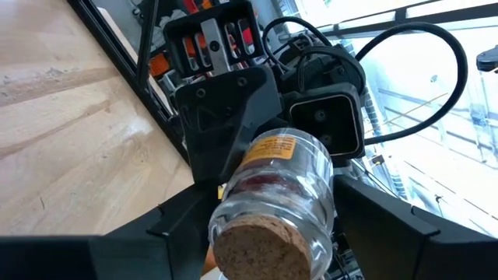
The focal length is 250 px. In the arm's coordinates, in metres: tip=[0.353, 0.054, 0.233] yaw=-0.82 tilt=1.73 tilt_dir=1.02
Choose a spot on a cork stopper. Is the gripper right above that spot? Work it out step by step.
Cork stopper: at (261, 249)
Spot straight below the gripper: below the picture
Gap right in the picture ~ 0.002 m
Gap up in the picture ~ -0.047 m (measured parallel to the ground, though from here the point appears above the landing spot)
Picture right, in the arm's axes = (cos(yaw), sin(yaw)) = (cos(-0.82), sin(-0.82)) = (0.682, -0.731)
Picture up, in the arm's axes = (-sin(yaw), cos(yaw)) = (0.731, 0.682)
Move = gap right * picture right + gap up * picture up = 0.002 * (0.682, -0.731) + (-0.047) * (0.731, 0.682) = (-0.033, -0.034) m
New position = tip + move = (0.353, 0.054) + (-0.033, -0.034) = (0.320, 0.020) m
Length of the move = sqrt((-0.033)**2 + (-0.034)**2) = 0.047 m
Lined up (within 0.02 m)? 0.047 >= 0.02, so no
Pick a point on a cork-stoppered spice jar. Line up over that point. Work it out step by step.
Cork-stoppered spice jar: at (272, 221)
Spot straight below the gripper: below the picture
Gap right in the picture ~ -0.003 m
Gap up in the picture ~ -0.046 m (measured parallel to the ground, though from here the point appears above the landing spot)
Picture right, in the arm's axes = (cos(yaw), sin(yaw)) = (cos(-0.82), sin(-0.82)) = (0.682, -0.731)
Picture up, in the arm's axes = (-sin(yaw), cos(yaw)) = (0.731, 0.682)
Move = gap right * picture right + gap up * picture up = -0.003 * (0.682, -0.731) + (-0.046) * (0.731, 0.682) = (-0.036, -0.029) m
New position = tip + move = (0.353, 0.054) + (-0.036, -0.029) = (0.317, 0.025) m
Length of the move = sqrt((-0.036)**2 + (-0.029)**2) = 0.046 m
Already lined up (within 0.02 m)? 0.046 >= 0.02, so no
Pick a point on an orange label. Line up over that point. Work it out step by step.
Orange label: at (275, 147)
Spot straight below the gripper: below the picture
Gap right in the picture ~ -0.015 m
Gap up in the picture ~ -0.016 m (measured parallel to the ground, though from here the point appears above the landing spot)
Picture right, in the arm's axes = (cos(yaw), sin(yaw)) = (cos(-0.82), sin(-0.82)) = (0.682, -0.731)
Picture up, in the arm's axes = (-sin(yaw), cos(yaw)) = (0.731, 0.682)
Move = gap right * picture right + gap up * picture up = -0.015 * (0.682, -0.731) + (-0.016) * (0.731, 0.682) = (-0.022, 0.000) m
New position = tip + move = (0.353, 0.054) + (-0.022, 0.000) = (0.331, 0.054) m
Length of the move = sqrt((-0.022)**2 + 0.000**2) = 0.022 m
Already lined up (within 0.02 m)? 0.022 >= 0.02, so no
